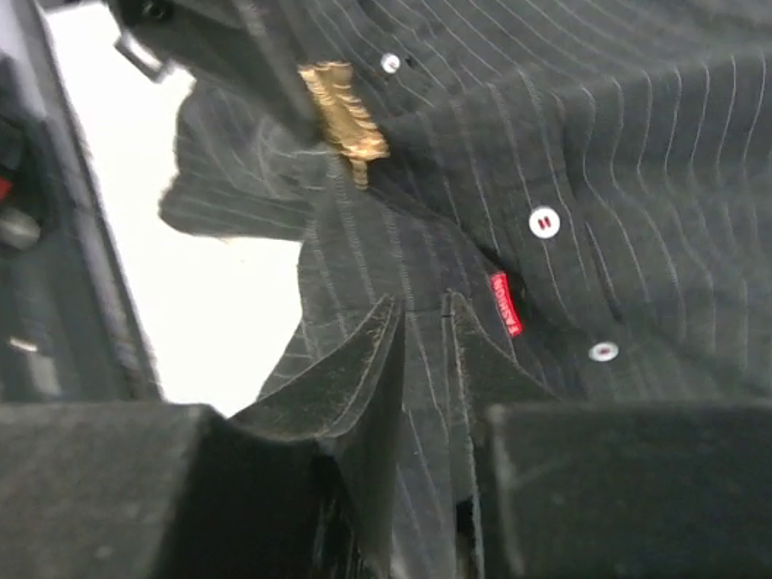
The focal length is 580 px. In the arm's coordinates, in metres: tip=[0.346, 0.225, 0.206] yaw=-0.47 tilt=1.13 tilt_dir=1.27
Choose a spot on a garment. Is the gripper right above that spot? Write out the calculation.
Garment: pixel (636, 34)
Spot straight below the gripper: (549, 336)
Gap right in the image ≈ 0.061 m
Gap up in the image ≈ 0.169 m
Image right, in the arm's axes = (cos(yaw), sin(yaw)) = (cos(-0.47), sin(-0.47)) = (0.892, -0.453)
Image up, in the arm's axes = (-sin(yaw), cos(yaw)) = (0.453, 0.892)
Move = gap right × image right + gap up × image up = 0.061 × (0.892, -0.453) + 0.169 × (0.453, 0.892) = (0.131, 0.123) m
Target = tip + move = (0.346, 0.225) + (0.131, 0.123) = (0.477, 0.348) m
Distance to move = √(0.131² + 0.123²) = 0.180 m
Lined up (within 0.02 m)? 0.180 ≥ 0.02, so no
